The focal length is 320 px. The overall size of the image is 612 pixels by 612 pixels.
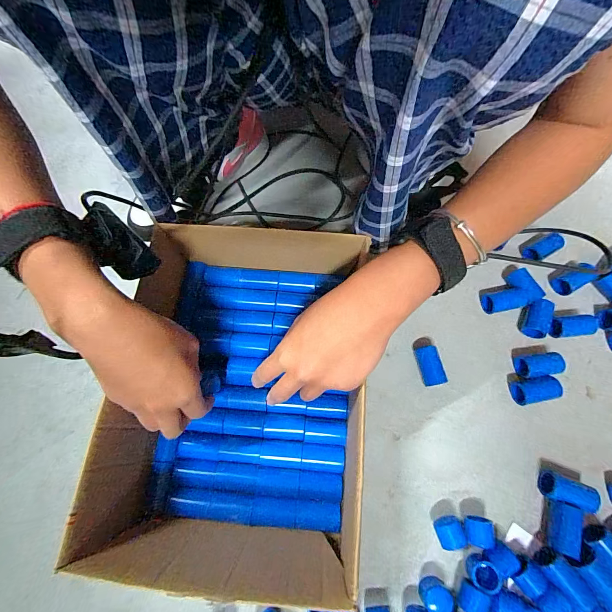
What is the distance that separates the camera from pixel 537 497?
341 millimetres

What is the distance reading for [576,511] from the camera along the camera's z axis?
31.9 cm

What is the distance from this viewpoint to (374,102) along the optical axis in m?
0.18

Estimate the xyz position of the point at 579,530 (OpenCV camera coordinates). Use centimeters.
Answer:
(26.7, 22.0, 31.2)

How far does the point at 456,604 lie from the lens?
11.83 inches

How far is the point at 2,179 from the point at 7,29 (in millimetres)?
103

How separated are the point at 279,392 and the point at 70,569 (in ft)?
0.63

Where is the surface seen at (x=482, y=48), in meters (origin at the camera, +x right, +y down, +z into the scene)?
(0.063, -0.092, 0.117)

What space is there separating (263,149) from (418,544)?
21.52 inches

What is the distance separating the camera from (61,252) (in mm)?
211

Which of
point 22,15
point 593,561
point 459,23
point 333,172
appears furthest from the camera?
point 333,172

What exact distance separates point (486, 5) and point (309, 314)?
0.20m

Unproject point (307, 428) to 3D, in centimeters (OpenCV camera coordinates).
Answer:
(0.2, 13.1, 34.1)

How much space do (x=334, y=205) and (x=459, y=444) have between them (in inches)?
13.96

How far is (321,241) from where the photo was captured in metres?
0.33

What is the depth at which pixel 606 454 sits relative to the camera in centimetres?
35.4

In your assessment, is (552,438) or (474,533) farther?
(552,438)

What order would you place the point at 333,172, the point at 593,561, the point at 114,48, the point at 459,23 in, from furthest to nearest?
the point at 333,172
the point at 593,561
the point at 114,48
the point at 459,23

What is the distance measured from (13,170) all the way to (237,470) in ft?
1.02

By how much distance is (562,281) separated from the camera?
41.3 centimetres

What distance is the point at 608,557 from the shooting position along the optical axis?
302mm

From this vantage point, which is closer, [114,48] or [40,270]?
[114,48]

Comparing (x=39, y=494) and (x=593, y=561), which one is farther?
(x=39, y=494)
